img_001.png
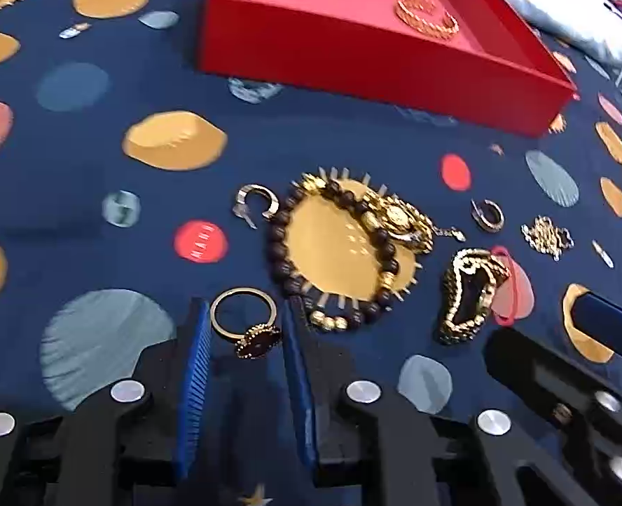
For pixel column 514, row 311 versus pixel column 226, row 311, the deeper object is pixel column 514, row 311.
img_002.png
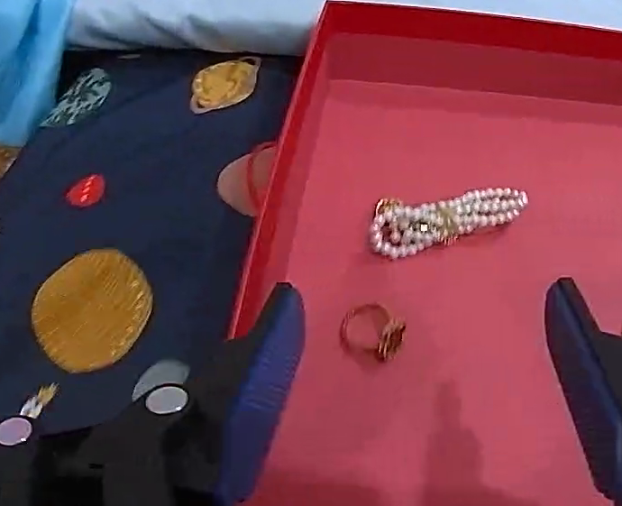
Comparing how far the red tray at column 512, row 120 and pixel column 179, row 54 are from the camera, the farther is pixel column 179, row 54.
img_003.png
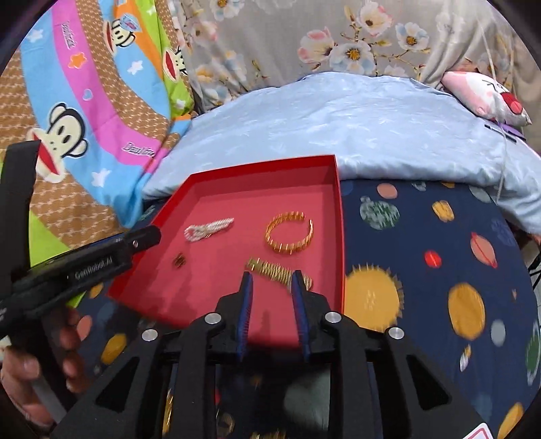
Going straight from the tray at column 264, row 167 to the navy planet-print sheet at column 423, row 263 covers 25 centimetres.
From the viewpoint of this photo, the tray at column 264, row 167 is 30 centimetres away.
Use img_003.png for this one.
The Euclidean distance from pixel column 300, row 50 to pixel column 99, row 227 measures 102 centimetres.
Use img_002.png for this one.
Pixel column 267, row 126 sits 27 centimetres from the camera.
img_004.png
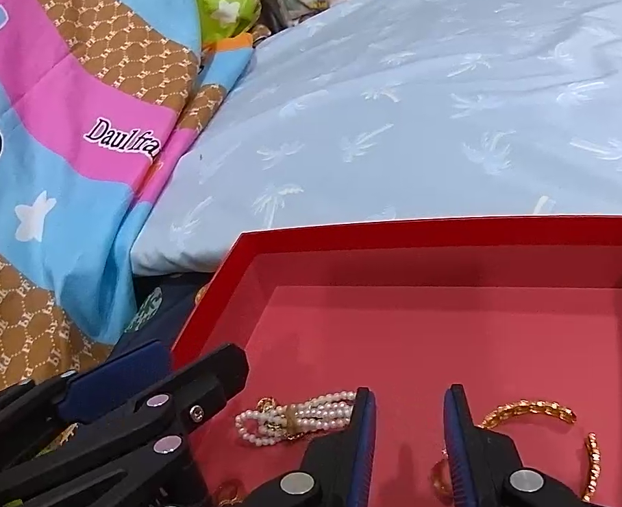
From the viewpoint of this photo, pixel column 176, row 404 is 12 centimetres away.
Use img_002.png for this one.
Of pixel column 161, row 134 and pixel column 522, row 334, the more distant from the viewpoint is pixel column 161, row 134.
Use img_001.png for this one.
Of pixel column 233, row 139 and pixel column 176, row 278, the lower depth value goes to pixel column 176, row 278.
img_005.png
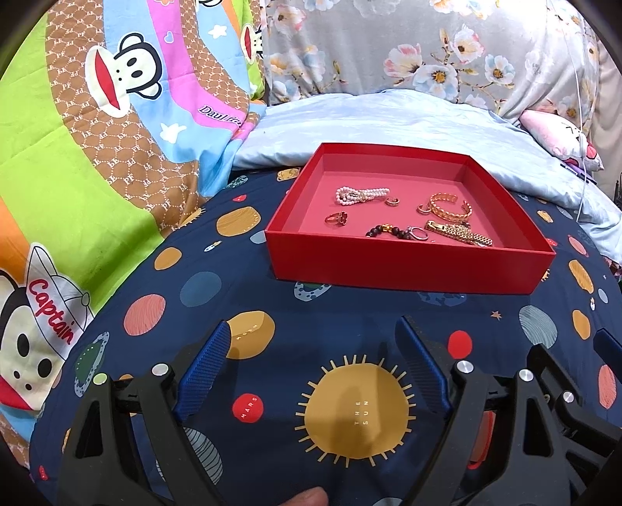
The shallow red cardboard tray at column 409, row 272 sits 16 centimetres from the camera.
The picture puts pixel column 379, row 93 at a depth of 88 centimetres.
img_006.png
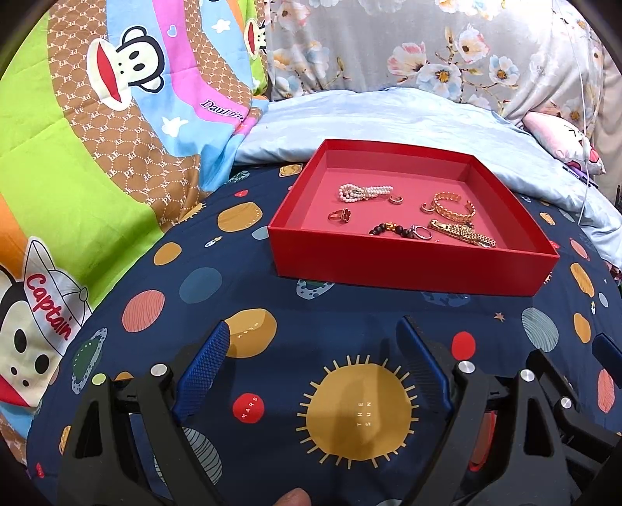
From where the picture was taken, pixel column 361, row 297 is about 17 centimetres away.
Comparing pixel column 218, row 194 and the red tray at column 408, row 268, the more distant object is pixel column 218, row 194.
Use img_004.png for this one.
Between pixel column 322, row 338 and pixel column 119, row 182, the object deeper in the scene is pixel column 119, row 182.
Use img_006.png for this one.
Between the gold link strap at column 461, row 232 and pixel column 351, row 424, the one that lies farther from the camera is the gold link strap at column 461, row 232.
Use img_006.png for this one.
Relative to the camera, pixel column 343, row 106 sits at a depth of 70 centimetres.
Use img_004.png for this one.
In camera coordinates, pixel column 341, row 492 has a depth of 8 centimetres.
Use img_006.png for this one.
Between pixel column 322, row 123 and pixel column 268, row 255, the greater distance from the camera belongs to pixel column 322, row 123.
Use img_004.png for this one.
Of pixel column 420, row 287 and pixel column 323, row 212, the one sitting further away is pixel column 323, row 212.
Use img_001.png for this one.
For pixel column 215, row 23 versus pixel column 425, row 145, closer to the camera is pixel column 215, row 23.
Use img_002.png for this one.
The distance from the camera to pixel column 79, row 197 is 25 centimetres.
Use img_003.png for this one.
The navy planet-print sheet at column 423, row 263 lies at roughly 17 centimetres from the camera.
